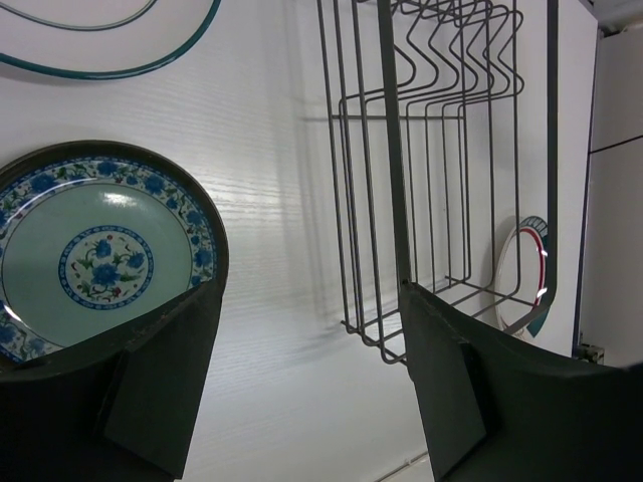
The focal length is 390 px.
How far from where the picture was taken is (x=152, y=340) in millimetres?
94

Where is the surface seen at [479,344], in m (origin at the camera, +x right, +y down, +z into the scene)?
(0.033, 0.022, 0.085)

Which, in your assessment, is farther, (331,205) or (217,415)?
(331,205)

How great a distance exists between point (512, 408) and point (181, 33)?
0.963ft

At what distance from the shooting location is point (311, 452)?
37.1 cm

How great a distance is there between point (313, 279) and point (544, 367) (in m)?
0.293

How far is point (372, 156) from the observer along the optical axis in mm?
390

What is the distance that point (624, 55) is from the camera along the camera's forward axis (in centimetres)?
90.4

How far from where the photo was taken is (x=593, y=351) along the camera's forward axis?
937 mm

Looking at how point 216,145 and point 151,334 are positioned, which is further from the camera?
point 216,145

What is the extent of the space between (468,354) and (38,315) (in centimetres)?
24.3

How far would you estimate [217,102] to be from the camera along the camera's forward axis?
287 millimetres

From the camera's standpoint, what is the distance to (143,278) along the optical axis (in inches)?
10.26

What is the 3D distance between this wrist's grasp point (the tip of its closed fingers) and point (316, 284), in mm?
210

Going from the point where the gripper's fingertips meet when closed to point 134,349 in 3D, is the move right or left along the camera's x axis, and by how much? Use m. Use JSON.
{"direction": "left", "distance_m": 0.035}

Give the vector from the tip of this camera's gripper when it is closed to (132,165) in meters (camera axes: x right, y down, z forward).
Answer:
(-0.114, -0.066, 0.096)

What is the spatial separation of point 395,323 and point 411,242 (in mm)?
92

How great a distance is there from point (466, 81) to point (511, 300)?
12.83 inches

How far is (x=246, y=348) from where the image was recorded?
1.042 ft

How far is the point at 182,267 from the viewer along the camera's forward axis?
0.276 m

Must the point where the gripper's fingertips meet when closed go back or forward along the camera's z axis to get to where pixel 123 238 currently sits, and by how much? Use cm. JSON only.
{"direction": "forward", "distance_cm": 10.2}

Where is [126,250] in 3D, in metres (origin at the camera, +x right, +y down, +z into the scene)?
(-0.129, 0.006, 0.253)

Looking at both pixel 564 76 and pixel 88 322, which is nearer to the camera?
pixel 88 322

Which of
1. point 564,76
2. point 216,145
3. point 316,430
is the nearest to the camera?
point 216,145

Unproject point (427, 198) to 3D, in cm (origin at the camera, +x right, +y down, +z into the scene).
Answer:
(11.7, -4.9, 45.1)

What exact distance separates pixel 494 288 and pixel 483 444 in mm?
521

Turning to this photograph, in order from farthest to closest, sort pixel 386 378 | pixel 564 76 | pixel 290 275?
pixel 564 76 → pixel 386 378 → pixel 290 275
